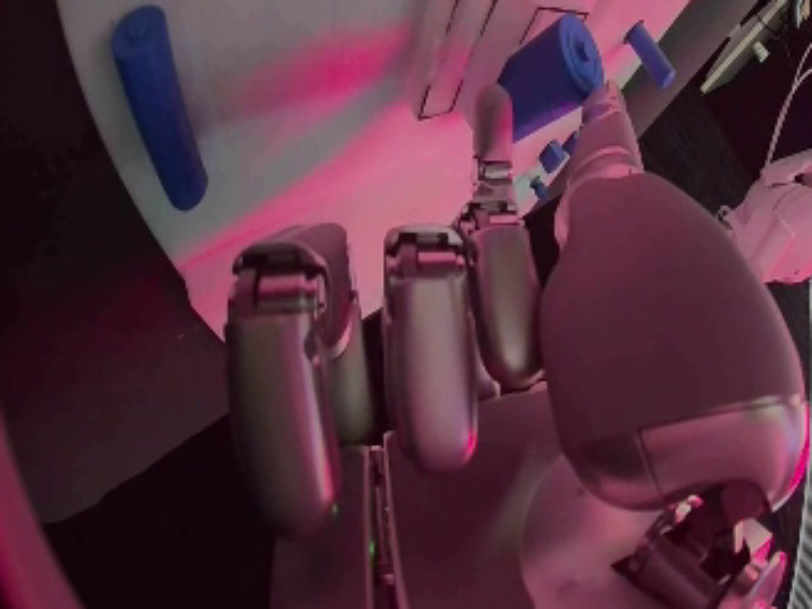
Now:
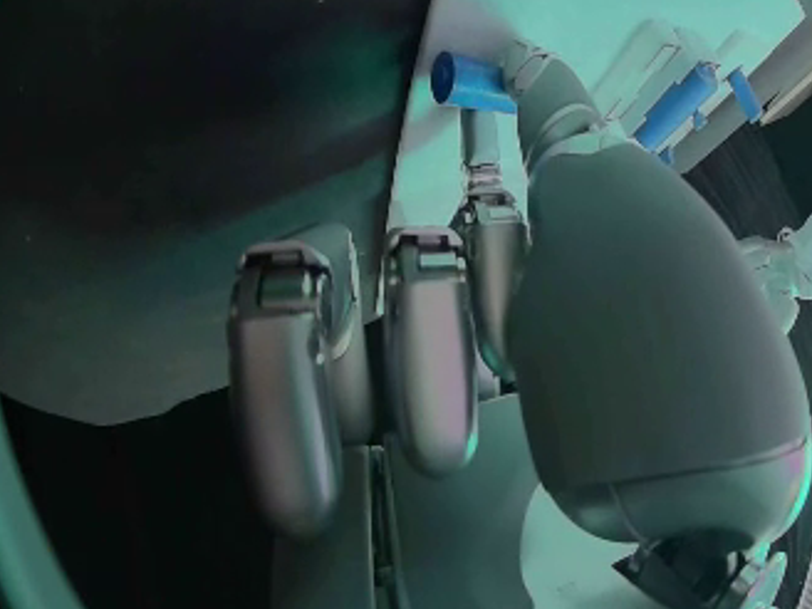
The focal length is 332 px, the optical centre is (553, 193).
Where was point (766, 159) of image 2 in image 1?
[712, 129]
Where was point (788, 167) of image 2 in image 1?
[733, 132]
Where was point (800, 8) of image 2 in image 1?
out of view
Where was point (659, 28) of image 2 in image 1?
out of view
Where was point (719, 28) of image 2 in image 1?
out of view
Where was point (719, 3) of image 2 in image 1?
out of view
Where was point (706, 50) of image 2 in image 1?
out of view
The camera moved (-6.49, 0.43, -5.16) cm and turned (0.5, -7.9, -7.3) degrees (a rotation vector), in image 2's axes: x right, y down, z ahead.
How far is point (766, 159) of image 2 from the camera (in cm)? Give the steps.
Same point in image 1: (712, 129)
Lens distortion: too large to triangulate
Depth by eye ≈ 227.5 cm
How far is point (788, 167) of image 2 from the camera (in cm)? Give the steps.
Same point in image 1: (733, 132)
Lens distortion: too large to triangulate
Depth by eye ≈ 218.4 cm
